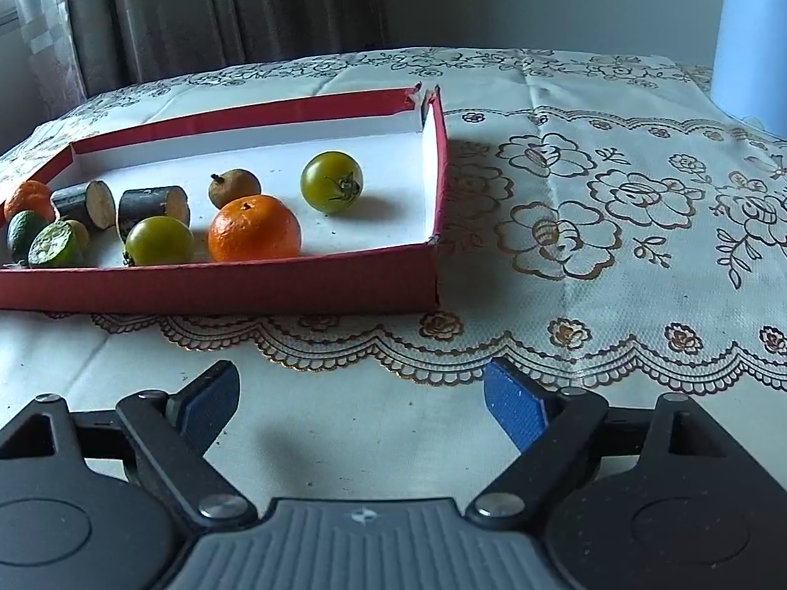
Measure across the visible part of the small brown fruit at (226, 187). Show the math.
Physical span ≈ 3.0 cm
Opposite edges: (208, 194), (255, 177)
Apparent span = √((255 - 208)² + (194 - 177)²) = 50 px
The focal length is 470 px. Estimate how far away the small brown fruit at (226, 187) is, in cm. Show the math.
Distance from the camera = focal length × physical span / apparent span = 470 × 3.0 / 50 = 28.2 cm
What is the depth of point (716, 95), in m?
0.361
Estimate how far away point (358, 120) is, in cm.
33.4
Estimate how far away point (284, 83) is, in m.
0.502
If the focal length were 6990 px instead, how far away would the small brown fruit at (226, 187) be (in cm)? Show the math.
Distance from the camera = focal length × physical span / apparent span = 6990 × 3.0 / 50 = 419.4 cm
